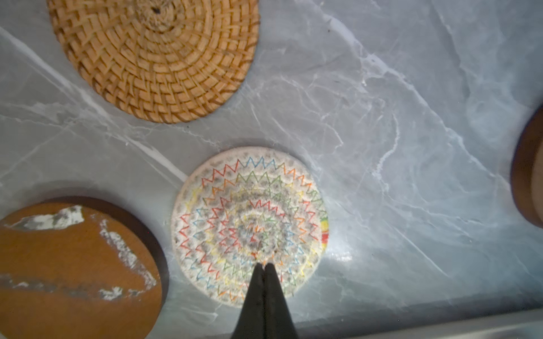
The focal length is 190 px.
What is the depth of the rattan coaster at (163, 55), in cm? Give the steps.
Actual span ≈ 9.7 cm
Opposite edges: (70, 61), (251, 61)
Span in pixels = 251 - 70 = 181 px
Depth = focal length · actual span / span in pixels = 190 · 9.7 / 181 = 10.2 cm
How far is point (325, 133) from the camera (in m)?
0.124
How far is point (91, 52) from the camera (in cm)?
10.3
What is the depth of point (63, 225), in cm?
11.1
